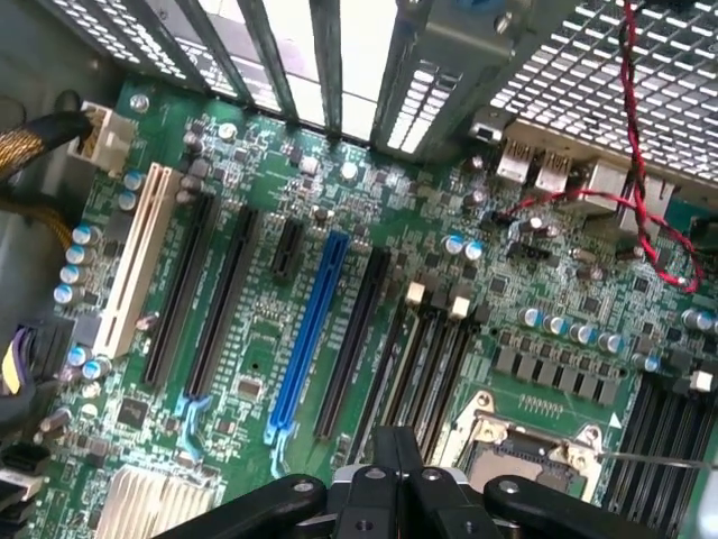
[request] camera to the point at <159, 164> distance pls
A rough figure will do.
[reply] 20 centimeters from the camera.
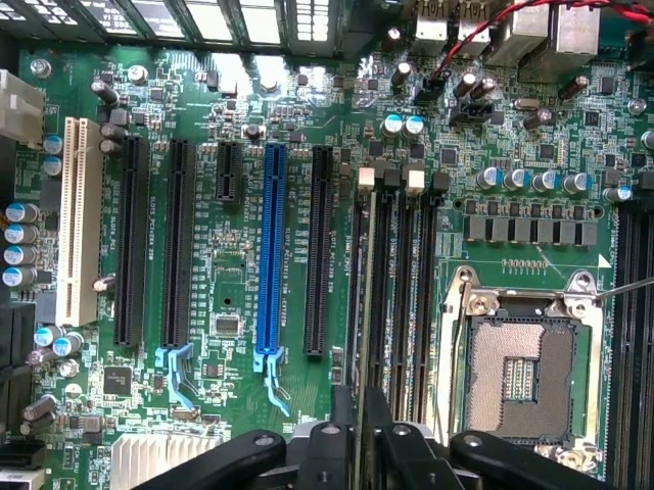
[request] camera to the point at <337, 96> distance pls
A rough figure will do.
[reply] 18 centimeters from the camera.
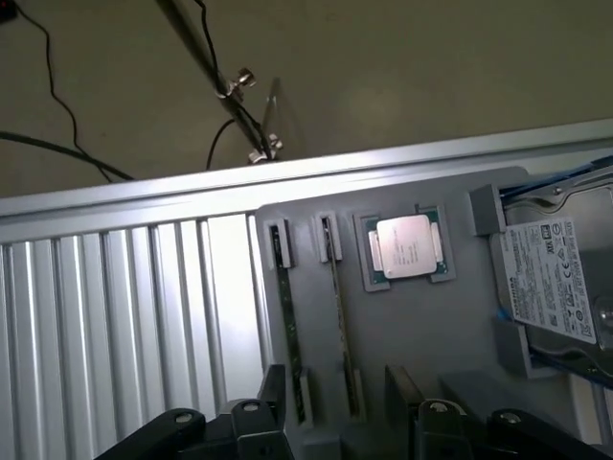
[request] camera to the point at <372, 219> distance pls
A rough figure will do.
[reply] 27 centimeters from the camera.
